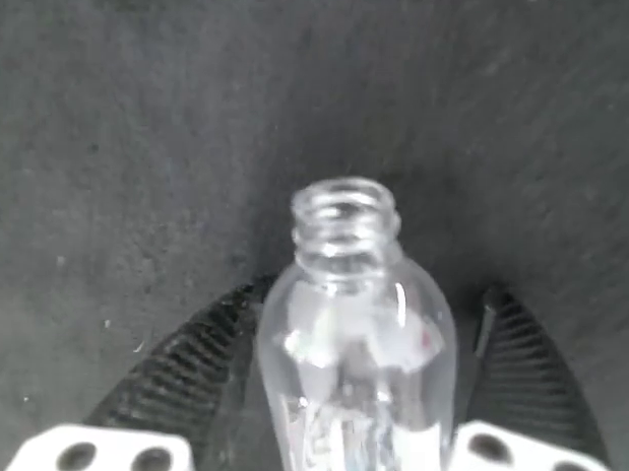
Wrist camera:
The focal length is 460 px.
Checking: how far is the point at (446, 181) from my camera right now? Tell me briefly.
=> Somewhere near 0.095 m.
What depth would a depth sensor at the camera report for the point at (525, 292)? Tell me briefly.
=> It's about 0.109 m away.
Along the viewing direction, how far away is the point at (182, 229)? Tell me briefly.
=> Roughly 0.105 m from the viewpoint.
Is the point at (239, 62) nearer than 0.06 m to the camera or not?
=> nope
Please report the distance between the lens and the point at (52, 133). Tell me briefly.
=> Around 0.095 m.
